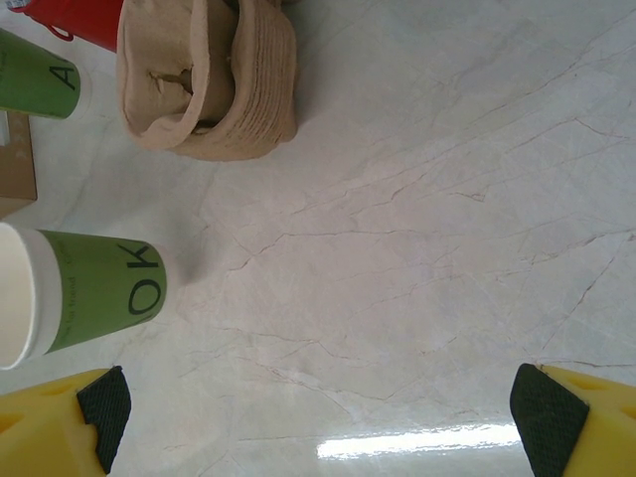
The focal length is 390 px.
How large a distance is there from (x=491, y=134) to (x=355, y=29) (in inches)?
4.94

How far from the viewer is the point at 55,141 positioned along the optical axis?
1.562ft

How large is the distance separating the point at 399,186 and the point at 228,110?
0.396 ft

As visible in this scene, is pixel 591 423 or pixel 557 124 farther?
pixel 557 124

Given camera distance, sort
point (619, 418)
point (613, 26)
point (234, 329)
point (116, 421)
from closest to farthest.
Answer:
point (619, 418) → point (116, 421) → point (613, 26) → point (234, 329)

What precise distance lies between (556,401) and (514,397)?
17 millimetres

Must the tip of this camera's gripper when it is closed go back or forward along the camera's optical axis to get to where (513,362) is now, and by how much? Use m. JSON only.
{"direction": "forward", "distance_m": 0.136}

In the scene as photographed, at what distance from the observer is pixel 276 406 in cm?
31.2

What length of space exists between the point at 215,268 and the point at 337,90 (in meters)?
0.181

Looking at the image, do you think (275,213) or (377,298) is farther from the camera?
(275,213)

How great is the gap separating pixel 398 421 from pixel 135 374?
0.908 ft

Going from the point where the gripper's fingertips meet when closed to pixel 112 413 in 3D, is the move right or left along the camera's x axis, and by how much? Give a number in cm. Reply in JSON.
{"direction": "left", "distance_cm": 4.7}

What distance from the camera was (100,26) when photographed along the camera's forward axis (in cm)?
31.7

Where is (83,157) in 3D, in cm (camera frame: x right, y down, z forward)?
(-26.3, -9.5, 44.5)

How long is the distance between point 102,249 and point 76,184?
0.238 m

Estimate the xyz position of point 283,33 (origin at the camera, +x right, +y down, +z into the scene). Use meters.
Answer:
(-0.018, -0.129, 0.242)

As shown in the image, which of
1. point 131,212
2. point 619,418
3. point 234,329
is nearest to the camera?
point 619,418

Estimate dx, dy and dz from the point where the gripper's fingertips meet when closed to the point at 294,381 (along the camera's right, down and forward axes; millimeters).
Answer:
(-16, 75, 212)

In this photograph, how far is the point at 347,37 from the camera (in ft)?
0.927

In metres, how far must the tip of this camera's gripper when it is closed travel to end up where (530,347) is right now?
0.183

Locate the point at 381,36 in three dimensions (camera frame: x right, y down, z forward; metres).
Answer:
(0.047, -0.142, 0.270)

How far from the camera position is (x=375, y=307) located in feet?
0.891

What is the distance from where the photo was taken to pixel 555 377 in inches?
3.14

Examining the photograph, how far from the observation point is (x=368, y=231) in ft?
0.900

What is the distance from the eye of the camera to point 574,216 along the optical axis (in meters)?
0.214

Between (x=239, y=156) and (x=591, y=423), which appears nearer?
(x=591, y=423)

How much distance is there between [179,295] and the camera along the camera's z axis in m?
0.367
